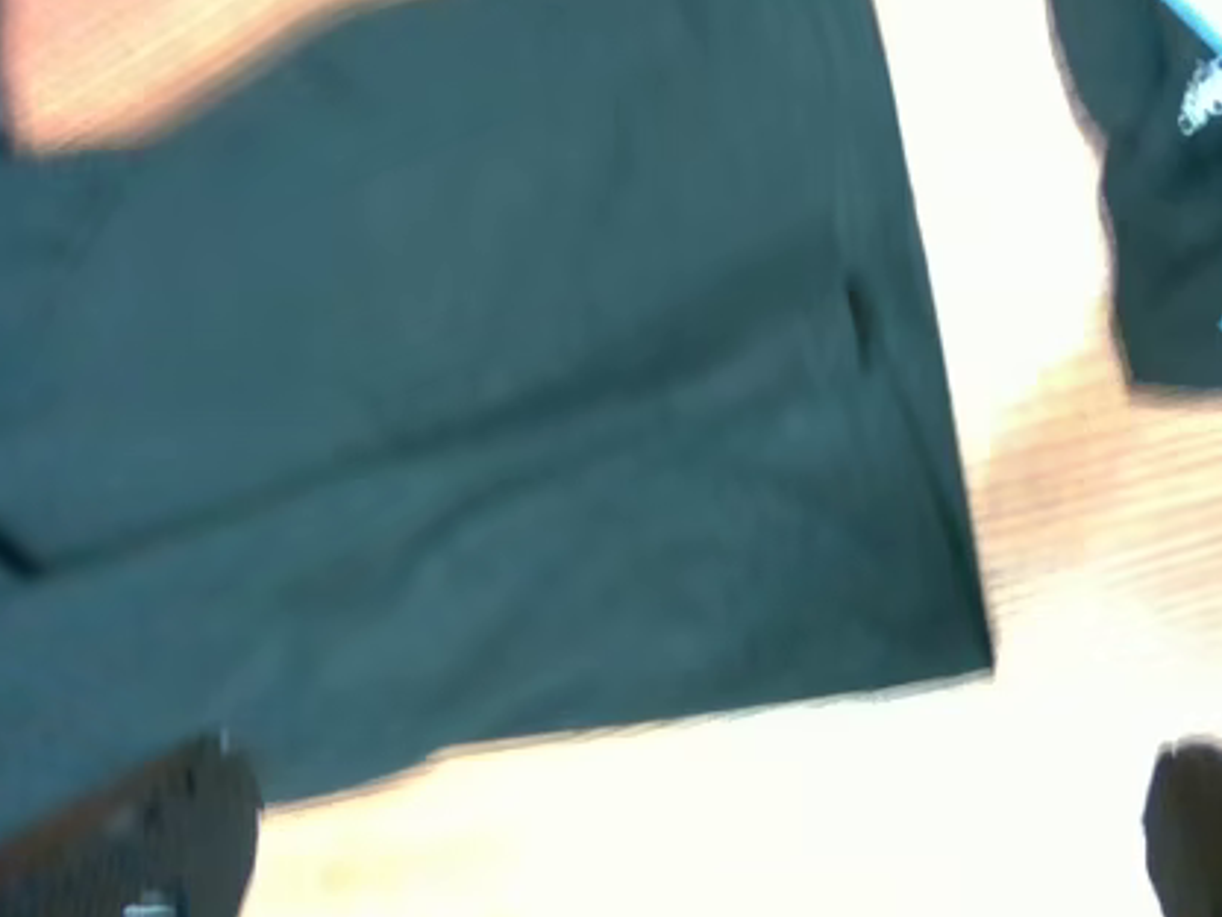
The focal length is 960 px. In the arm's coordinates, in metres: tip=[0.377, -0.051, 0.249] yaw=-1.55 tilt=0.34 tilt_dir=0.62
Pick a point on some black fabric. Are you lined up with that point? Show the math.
Black fabric: pixel (1182, 180)
Going straight down, the gripper lands at: (844, 434)
Offset right in the picture ≈ 0.104 m
Offset up in the picture ≈ 0.087 m
Picture right, in the arm's axes = (cos(yaw), sin(yaw)) = (cos(-1.55), sin(-1.55)) = (0.021, -1.000)
Picture up, in the arm's axes = (-sin(yaw), cos(yaw)) = (1.000, 0.021)
Move = offset right × picture right + offset up × picture up = 0.104 × (0.021, -1.000) + 0.087 × (1.000, 0.021) = (0.089, -0.102) m
Target = tip + move = (0.377, -0.051) + (0.089, -0.102) = (0.466, -0.153) m
Distance to move = √(0.089² + (-0.102)²) = 0.135 m
Lined up (within 0.02 m)? 0.135 ≥ 0.02, so no
